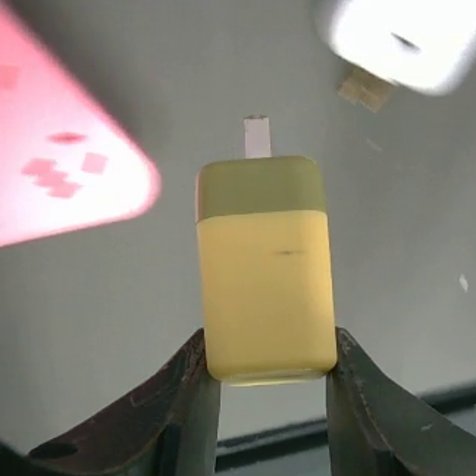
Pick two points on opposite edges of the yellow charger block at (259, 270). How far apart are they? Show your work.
Physical size: about 2.6 cm
Edges: (202, 275), (329, 266)
Apparent size = sqrt((329 - 202)^2 + (275 - 266)^2) = 127 px
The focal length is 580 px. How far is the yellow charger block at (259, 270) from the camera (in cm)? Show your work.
Distance from the camera = focal length * physical size / apparent size = 580 * 2.6 / 127 = 11.9 cm
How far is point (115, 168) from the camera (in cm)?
21.1
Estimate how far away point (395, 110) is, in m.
0.275
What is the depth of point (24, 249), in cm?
25.5
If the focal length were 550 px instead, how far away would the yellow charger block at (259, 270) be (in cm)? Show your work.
Distance from the camera = focal length * physical size / apparent size = 550 * 2.6 / 127 = 11.3 cm
